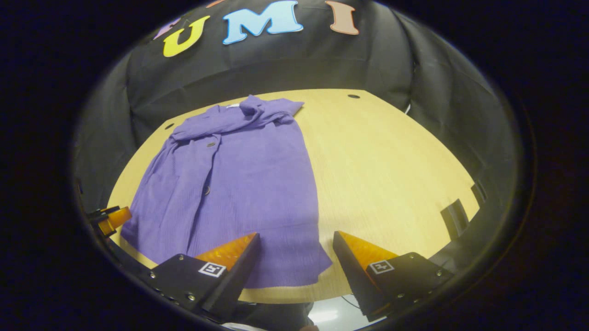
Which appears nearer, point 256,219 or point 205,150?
point 256,219

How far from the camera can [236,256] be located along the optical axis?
0.09 m

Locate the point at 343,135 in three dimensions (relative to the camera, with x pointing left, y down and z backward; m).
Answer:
(-0.106, -0.084, -0.306)

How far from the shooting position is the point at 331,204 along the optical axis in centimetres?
19.3

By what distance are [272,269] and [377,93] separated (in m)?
0.88

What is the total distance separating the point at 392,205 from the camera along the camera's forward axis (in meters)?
0.18

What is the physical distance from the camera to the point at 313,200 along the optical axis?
193 millimetres

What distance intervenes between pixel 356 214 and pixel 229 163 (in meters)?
0.23

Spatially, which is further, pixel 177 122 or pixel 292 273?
pixel 177 122

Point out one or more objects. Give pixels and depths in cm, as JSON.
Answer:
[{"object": "garment", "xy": [239, 184], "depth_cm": 21.5}]

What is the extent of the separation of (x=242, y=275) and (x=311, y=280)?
0.09m

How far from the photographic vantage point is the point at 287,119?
330mm

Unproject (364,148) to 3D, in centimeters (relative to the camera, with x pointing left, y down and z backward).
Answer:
(-14.0, -4.8, -27.3)

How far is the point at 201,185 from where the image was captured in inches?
8.06

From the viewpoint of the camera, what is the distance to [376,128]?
326mm

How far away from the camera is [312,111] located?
0.41m

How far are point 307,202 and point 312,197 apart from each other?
0.01 m

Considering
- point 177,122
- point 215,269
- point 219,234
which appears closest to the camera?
point 215,269
